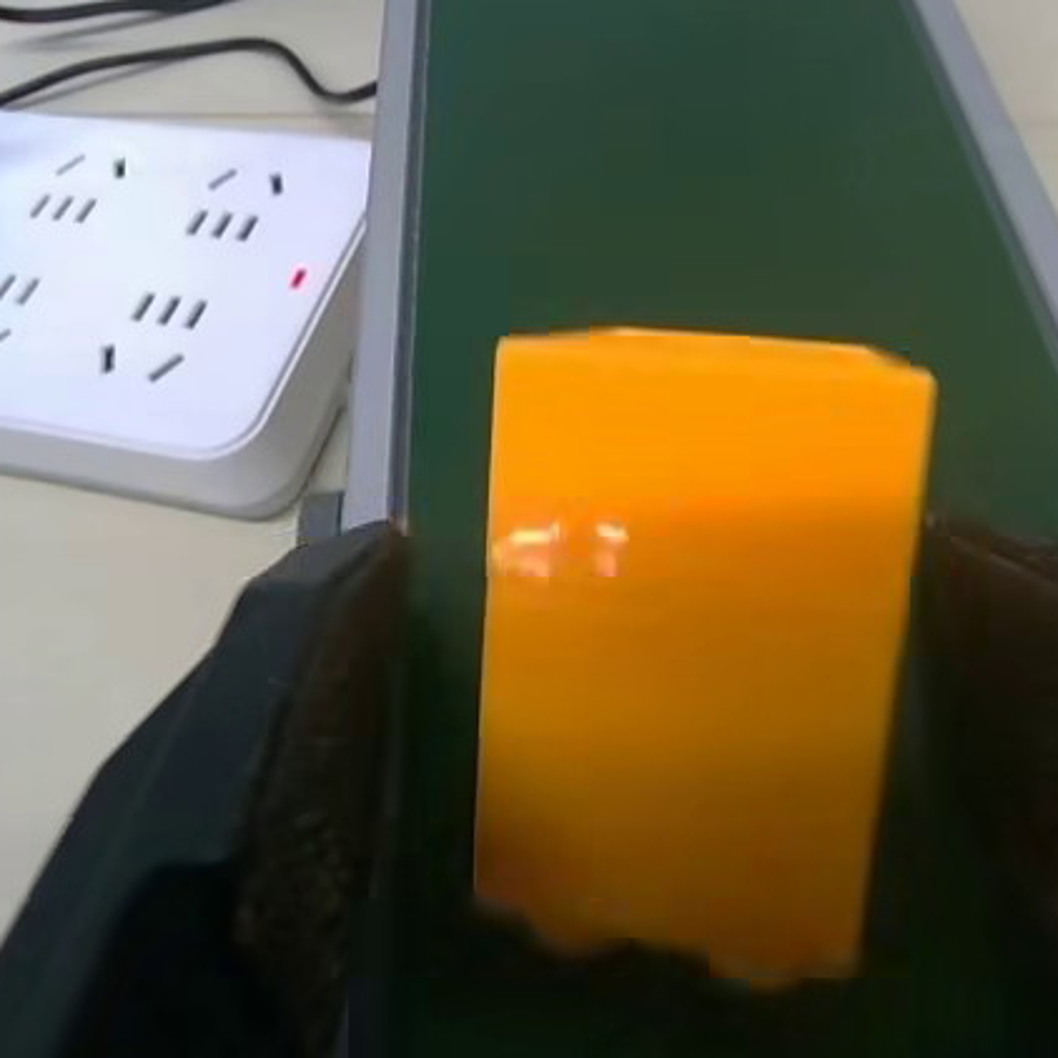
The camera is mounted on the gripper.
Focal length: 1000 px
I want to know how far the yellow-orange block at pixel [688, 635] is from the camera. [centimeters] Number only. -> 8.6
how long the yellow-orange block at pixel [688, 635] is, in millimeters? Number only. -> 54
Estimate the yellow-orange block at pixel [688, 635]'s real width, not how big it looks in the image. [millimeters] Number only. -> 36
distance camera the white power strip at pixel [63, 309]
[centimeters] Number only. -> 23.7
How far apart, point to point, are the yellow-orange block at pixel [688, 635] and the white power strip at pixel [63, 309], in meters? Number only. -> 0.209
